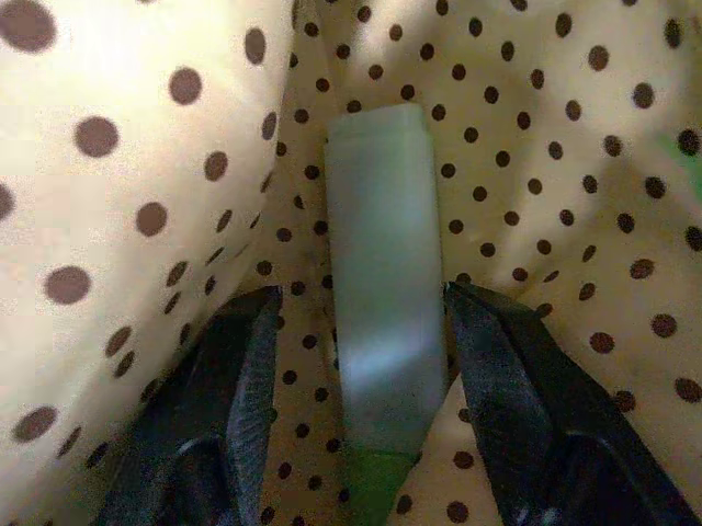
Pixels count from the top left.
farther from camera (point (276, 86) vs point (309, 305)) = Point (309, 305).
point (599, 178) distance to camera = 0.09 m.
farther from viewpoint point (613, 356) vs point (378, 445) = Point (378, 445).
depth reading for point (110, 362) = 0.06 m.
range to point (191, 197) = 0.06 m.
